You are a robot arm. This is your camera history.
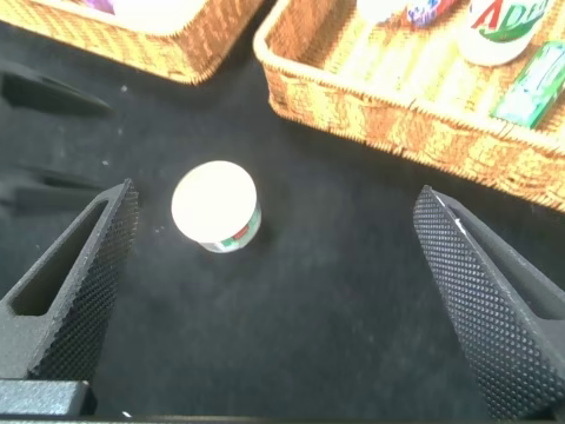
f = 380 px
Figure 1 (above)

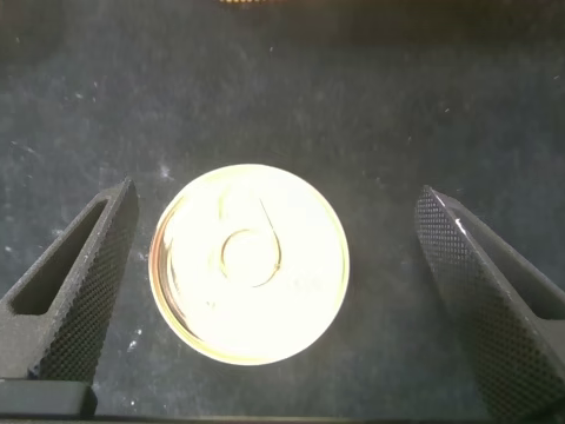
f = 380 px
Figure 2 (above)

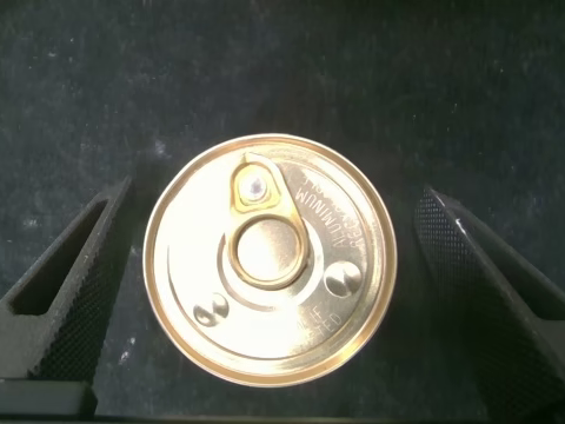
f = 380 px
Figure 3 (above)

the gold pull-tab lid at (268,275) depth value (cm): 10
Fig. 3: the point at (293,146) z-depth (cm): 10
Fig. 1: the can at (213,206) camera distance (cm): 29
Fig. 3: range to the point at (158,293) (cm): 10
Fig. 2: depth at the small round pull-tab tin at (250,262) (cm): 13
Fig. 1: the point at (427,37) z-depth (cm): 35
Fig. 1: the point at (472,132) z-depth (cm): 25
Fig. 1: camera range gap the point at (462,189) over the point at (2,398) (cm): 24
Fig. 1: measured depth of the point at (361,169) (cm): 32
